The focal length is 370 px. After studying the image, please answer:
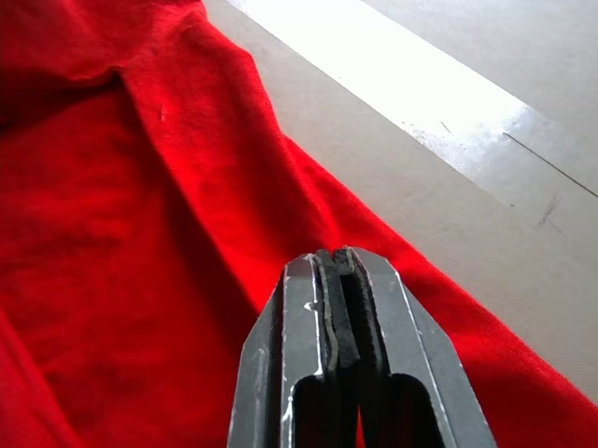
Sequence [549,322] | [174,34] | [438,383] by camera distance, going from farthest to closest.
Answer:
[174,34], [549,322], [438,383]

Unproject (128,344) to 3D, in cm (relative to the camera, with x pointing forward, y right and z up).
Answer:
(11.3, -5.3, -3.8)

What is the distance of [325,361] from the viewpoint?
0.192ft

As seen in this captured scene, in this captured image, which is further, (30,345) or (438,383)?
(30,345)

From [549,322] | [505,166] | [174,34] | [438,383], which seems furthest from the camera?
[174,34]

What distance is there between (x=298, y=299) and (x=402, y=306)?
0.019m

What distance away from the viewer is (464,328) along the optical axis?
10.7 cm

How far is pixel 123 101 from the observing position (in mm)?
156

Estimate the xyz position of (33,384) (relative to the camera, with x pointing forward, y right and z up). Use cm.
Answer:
(10.8, -7.9, -4.8)

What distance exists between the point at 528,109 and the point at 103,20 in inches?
7.55

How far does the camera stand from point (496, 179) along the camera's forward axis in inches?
5.22

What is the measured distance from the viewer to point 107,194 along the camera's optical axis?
0.137 metres

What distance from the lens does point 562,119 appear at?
0.478 ft

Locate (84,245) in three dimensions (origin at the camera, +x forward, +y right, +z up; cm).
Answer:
(12.8, -7.6, -0.8)

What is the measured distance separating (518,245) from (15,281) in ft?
0.552

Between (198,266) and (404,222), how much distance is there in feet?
0.233

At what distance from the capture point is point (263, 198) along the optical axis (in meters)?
0.131

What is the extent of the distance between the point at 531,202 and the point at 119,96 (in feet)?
0.555

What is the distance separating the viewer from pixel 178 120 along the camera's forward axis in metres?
0.148

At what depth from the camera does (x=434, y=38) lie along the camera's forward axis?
17.1 centimetres

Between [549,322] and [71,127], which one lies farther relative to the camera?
[71,127]

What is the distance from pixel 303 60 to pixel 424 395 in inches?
5.93

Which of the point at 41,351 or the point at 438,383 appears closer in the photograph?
the point at 438,383
